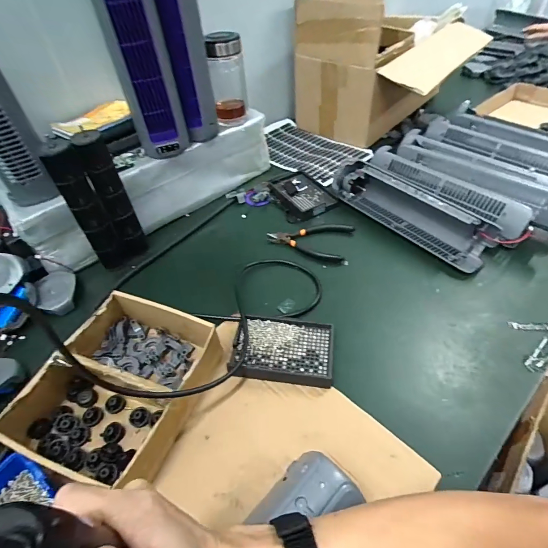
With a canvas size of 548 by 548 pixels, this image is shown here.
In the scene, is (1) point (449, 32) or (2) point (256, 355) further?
(1) point (449, 32)

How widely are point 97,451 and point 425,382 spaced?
0.400 m

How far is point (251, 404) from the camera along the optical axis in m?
0.429

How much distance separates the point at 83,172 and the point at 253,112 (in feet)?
1.221

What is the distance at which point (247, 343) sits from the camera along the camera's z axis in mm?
466

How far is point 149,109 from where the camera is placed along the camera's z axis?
56.7cm

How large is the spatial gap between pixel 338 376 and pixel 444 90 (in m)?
1.070

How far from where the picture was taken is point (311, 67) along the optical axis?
2.587 ft

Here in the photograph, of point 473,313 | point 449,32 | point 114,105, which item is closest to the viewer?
point 473,313

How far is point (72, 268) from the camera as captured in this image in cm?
58.2

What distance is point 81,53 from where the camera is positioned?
0.610 m

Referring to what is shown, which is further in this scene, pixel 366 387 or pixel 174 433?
pixel 366 387

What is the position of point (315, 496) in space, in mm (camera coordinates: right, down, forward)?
(36, 190, 296)

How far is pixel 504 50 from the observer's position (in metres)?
1.158

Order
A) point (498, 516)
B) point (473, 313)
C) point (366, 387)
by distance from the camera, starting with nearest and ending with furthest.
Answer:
point (498, 516)
point (366, 387)
point (473, 313)

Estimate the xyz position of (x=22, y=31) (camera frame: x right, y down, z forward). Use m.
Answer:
(-0.367, -0.354, 0.506)

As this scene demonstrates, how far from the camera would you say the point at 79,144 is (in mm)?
486

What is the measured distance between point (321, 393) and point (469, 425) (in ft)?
0.563

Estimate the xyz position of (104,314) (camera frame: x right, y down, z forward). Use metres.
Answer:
(-0.226, 0.053, 0.463)

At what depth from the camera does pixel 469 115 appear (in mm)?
723

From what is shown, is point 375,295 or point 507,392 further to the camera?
point 375,295

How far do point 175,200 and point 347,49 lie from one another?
47.9 cm

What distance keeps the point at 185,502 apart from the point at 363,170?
587 millimetres
